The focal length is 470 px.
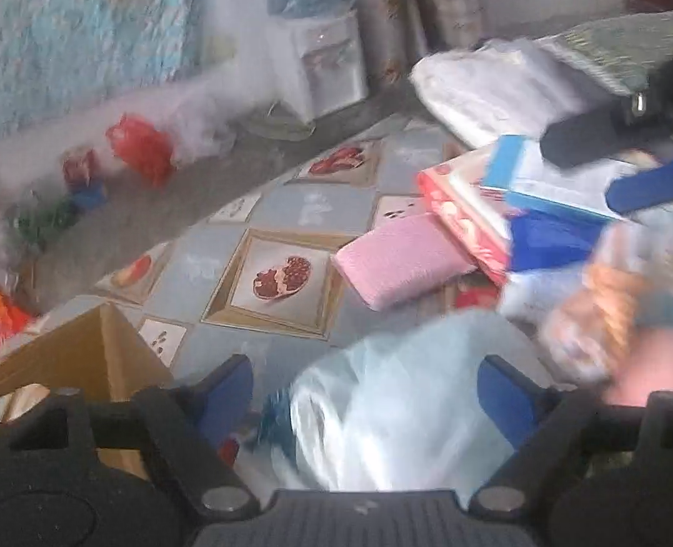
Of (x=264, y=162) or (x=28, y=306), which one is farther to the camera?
(x=264, y=162)

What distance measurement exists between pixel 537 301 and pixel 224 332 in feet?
0.871

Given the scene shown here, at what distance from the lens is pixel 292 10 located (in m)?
1.385

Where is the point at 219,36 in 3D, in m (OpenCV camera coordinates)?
(-0.429, -0.841, 1.494)

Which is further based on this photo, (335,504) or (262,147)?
(262,147)

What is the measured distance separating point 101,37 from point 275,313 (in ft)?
4.810

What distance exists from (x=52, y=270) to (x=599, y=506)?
1668 mm

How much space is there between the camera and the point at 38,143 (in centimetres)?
148.5

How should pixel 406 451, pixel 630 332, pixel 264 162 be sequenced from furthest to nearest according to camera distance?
1. pixel 264 162
2. pixel 630 332
3. pixel 406 451

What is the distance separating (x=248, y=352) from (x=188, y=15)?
145.7 centimetres

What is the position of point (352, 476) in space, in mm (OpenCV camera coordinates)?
(6, 87, 189)

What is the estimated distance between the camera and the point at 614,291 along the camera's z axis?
0.237m

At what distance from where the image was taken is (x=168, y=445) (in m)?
0.077

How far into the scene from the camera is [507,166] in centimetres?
36.9

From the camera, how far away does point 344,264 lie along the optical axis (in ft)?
1.383

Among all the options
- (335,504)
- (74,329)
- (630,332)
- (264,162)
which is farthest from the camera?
(264,162)

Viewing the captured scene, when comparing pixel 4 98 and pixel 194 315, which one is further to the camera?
pixel 4 98

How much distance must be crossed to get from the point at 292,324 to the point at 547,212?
0.758ft

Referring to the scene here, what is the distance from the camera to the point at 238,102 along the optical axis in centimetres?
168.1

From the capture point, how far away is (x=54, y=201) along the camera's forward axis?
1.577m

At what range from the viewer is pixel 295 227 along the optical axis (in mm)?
497

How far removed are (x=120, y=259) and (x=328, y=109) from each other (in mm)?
886

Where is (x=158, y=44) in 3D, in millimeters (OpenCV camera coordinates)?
(-638, -796, 1425)
